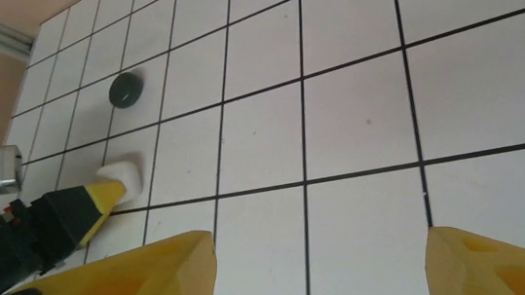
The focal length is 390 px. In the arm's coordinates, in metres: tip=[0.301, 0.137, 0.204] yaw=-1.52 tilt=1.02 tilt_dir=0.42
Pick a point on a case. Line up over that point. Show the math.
Case: pixel (123, 174)
Spot straight below the gripper: (474, 273)
Error right in the image ≈ -0.358 m
Error up in the image ≈ 0.117 m
Image right, in the arm's axes = (cos(yaw), sin(yaw)) = (cos(-1.52), sin(-1.52)) = (0.051, -0.999)
Image up, in the arm's axes = (-sin(yaw), cos(yaw)) = (0.999, 0.051)
Move = error right * image right + error up * image up = -0.358 * (0.051, -0.999) + 0.117 * (0.999, 0.051) = (0.099, 0.364) m
Goal = tip + move = (0.301, 0.137) + (0.099, 0.364) = (0.400, 0.501) m
Distance to move = sqrt(0.099^2 + 0.364^2) = 0.377 m
Lined up before moving (within 0.02 m)? 0.377 >= 0.02, so no
